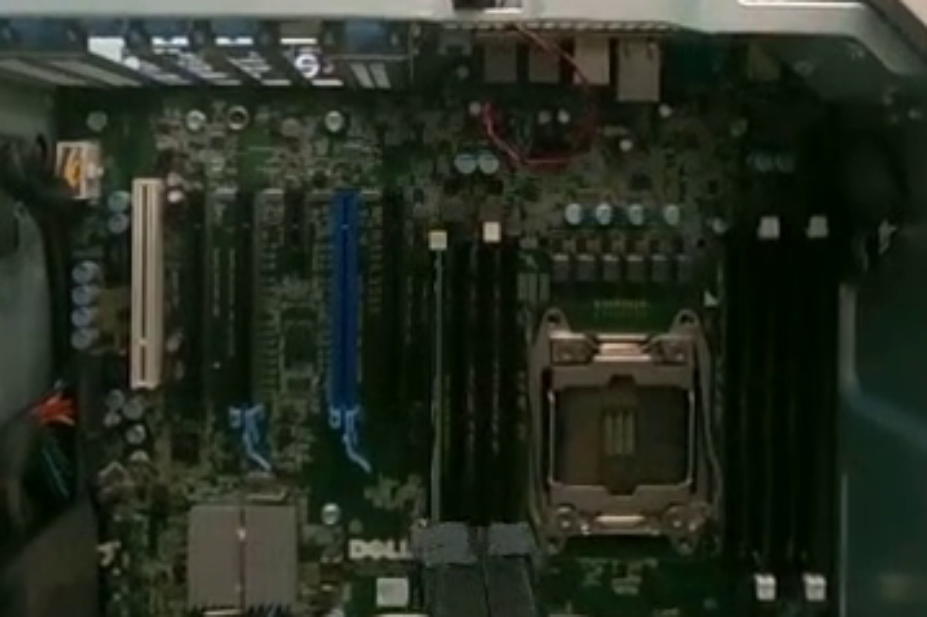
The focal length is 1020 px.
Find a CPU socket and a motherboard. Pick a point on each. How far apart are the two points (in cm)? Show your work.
CPU socket: at (618, 398), depth: about 42.7 cm
Motherboard: at (481, 293), depth: about 42.8 cm
Difference in the image plane: about 7.3 cm
Depth difference = 42.8 - 42.7 = 0.1 cm
Straight-line distance = sqrt(difference in the image plane^2 + depth difference^2) = sqrt(7.3^2 + 0.1^2) = 7.3 cm
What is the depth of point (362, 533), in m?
0.43
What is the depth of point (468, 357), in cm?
42.8
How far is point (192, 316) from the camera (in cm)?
42.8
